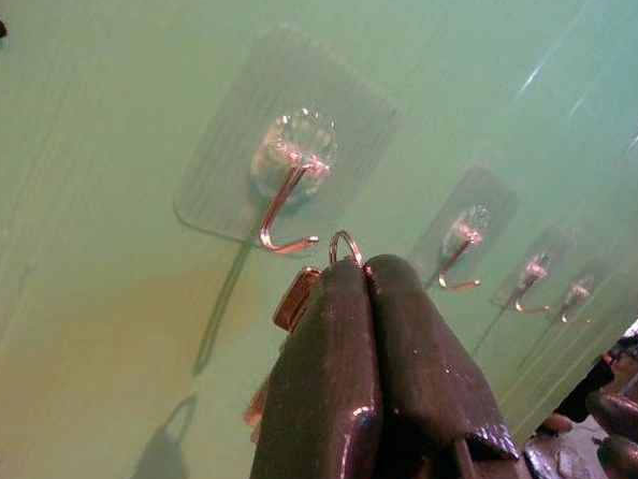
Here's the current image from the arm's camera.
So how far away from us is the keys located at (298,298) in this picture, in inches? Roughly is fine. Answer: The keys located at (298,298) sits about 5 in away.
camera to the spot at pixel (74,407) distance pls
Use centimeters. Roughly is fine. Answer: 14 cm, roughly.
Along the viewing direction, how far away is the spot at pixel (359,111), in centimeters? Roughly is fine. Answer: Around 14 cm.
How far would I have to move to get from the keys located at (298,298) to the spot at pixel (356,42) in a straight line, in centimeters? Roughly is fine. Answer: 8 cm
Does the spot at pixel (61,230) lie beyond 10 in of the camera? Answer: Nope
